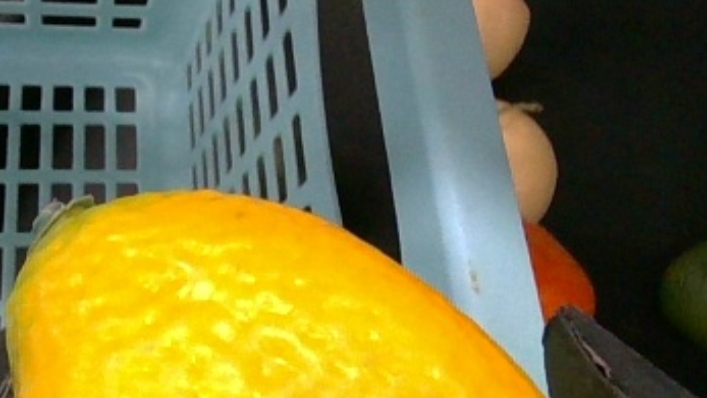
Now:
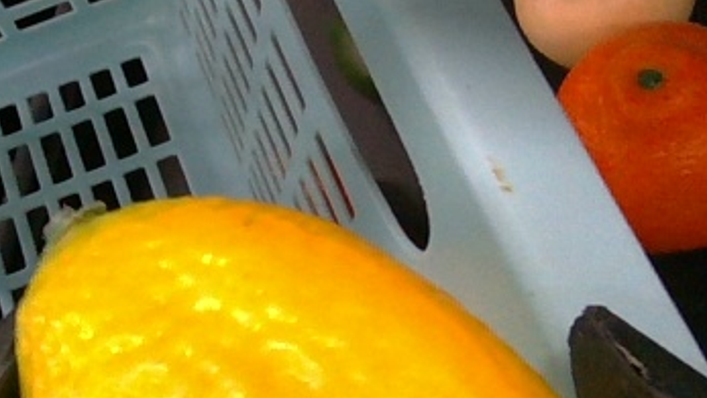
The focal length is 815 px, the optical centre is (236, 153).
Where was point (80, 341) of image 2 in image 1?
moved
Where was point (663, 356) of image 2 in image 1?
on the gripper
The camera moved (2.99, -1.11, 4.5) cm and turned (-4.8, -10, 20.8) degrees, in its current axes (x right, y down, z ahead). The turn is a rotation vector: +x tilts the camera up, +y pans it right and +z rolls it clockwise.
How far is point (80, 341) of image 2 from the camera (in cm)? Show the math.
Match in image 1: it moved, so can't triangulate
Depth by eye ≈ 7.8 cm
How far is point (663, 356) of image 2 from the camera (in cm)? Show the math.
Match in image 1: it moves with the camera, so can't triangulate
Depth by eye ≈ 8.6 cm
